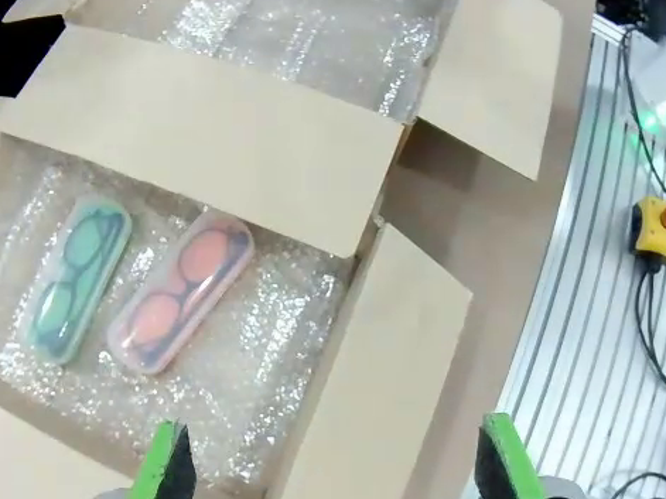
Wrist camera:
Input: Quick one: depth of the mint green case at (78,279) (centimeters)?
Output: 44.5 centimeters
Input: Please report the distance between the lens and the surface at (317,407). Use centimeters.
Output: 34.1 centimeters
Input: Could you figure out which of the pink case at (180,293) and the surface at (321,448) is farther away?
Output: The pink case at (180,293)
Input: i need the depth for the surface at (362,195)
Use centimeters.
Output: 39.7 centimeters
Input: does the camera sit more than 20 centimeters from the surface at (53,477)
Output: Yes
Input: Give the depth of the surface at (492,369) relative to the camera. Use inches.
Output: 18.3 inches
